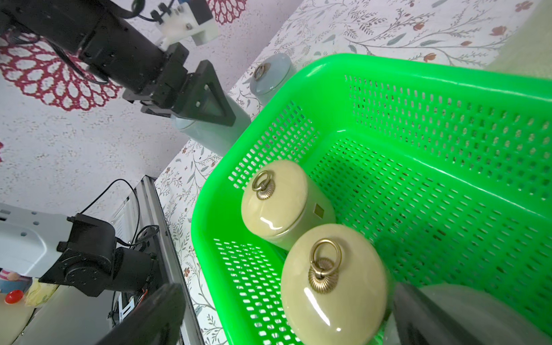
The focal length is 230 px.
Tell me the distance from the viewpoint to the spot at (314,144). (Unit: mm) Number only. Answer: 336
Depth to the beige canister seen at (331,297), please. (Unit: mm) Number only. Answer: 150
Give the depth of the spot at (353,133) relative to the camera. (Unit: mm) Number only. Answer: 320
Tell me how far into the scene the spot at (182,197) sits, measured from the camera. (Unit: mm) Number only. Answer: 512
